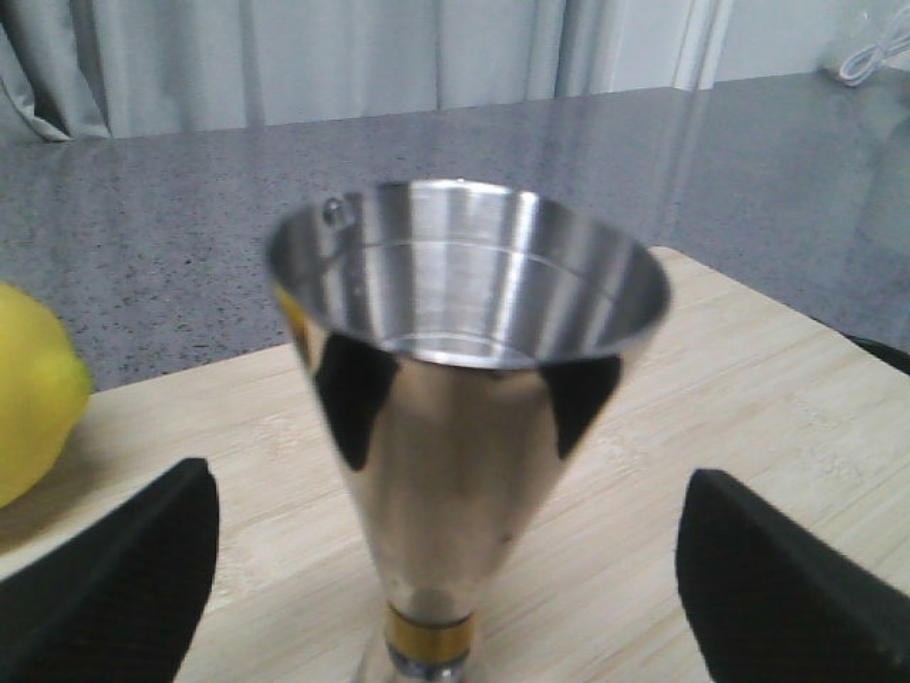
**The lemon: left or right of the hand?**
left

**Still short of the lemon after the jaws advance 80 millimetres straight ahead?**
No.

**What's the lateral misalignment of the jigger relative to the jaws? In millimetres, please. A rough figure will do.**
2 to the right

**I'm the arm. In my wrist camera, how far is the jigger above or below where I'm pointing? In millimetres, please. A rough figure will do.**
36 up

